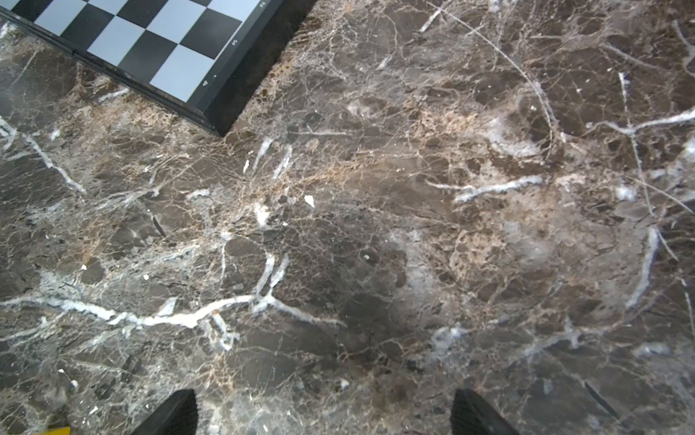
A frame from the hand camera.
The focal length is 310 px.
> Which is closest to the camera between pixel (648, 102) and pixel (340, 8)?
pixel (648, 102)
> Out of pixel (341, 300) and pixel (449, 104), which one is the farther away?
pixel (449, 104)
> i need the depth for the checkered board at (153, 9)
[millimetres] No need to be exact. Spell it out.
two hundred eight millimetres
